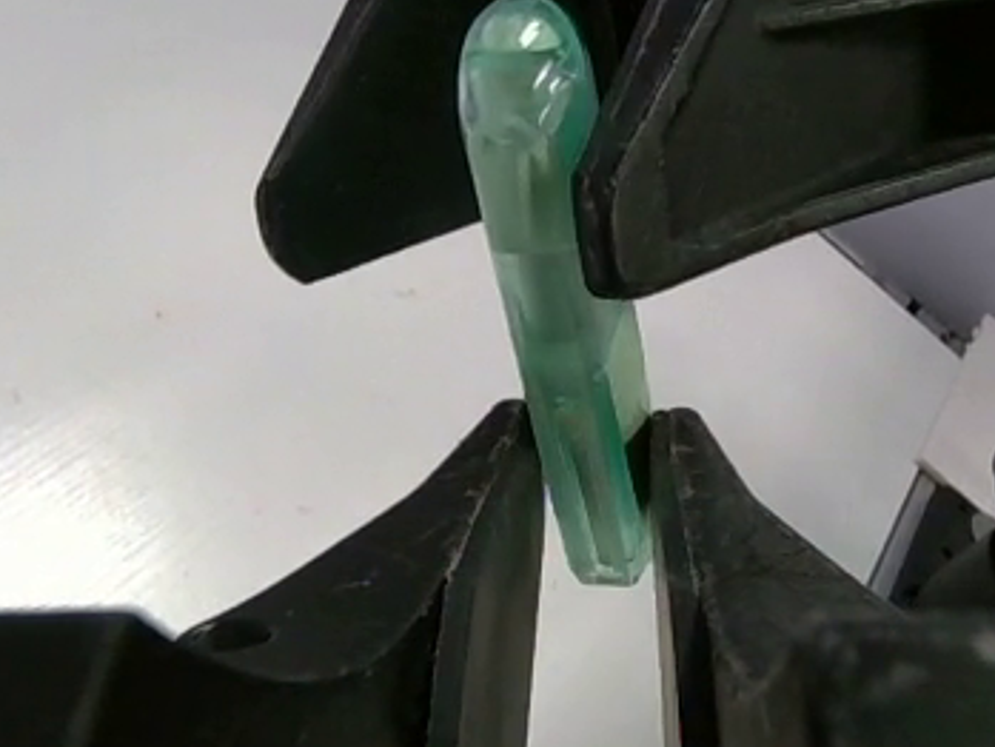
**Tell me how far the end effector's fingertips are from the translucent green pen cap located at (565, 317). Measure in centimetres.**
3 cm

